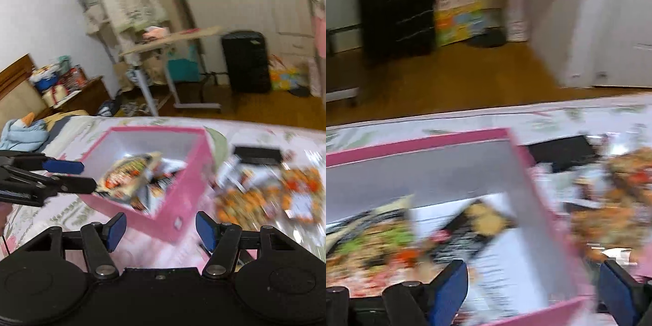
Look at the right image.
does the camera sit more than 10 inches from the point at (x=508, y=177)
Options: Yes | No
Yes
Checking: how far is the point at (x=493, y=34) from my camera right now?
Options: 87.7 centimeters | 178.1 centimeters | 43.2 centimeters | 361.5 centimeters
178.1 centimeters
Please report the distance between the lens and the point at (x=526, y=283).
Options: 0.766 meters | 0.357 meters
0.357 meters
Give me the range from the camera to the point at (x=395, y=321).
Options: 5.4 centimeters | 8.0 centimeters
8.0 centimeters
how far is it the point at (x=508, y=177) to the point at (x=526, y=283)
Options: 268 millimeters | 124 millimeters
124 millimeters
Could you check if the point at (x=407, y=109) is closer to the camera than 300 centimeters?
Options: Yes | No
Yes
